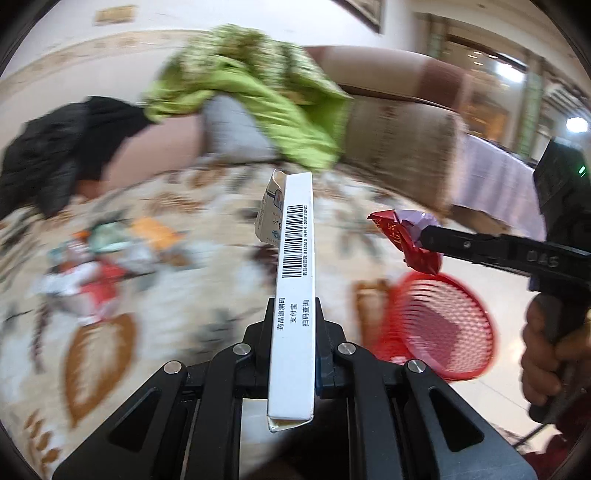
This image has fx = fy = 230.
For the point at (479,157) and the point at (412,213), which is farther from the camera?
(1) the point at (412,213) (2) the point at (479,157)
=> 2
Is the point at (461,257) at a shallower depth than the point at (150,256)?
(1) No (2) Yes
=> 2
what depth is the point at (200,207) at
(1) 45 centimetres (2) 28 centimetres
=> 1
